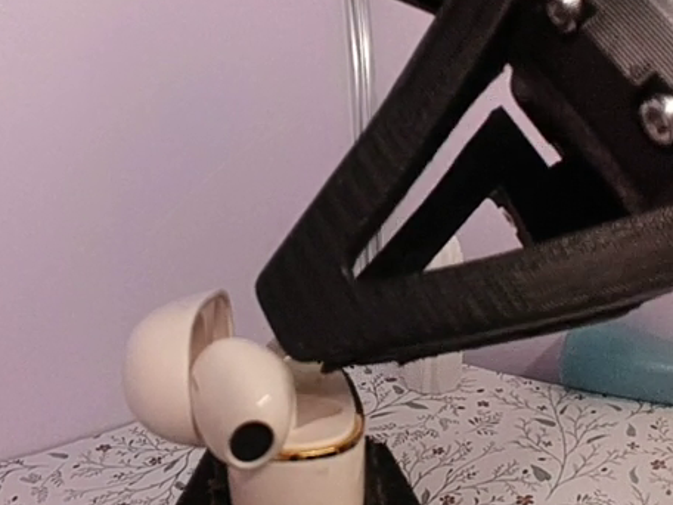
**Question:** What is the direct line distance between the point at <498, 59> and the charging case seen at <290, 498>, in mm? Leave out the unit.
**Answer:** 71

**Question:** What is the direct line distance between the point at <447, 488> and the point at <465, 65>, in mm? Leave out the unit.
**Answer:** 489

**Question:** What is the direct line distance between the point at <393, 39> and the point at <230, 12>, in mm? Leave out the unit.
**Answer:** 301

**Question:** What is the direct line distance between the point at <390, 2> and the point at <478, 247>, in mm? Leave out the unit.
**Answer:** 447

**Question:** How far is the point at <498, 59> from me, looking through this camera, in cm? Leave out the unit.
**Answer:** 7.0

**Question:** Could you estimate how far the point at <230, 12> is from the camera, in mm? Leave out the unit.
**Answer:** 657

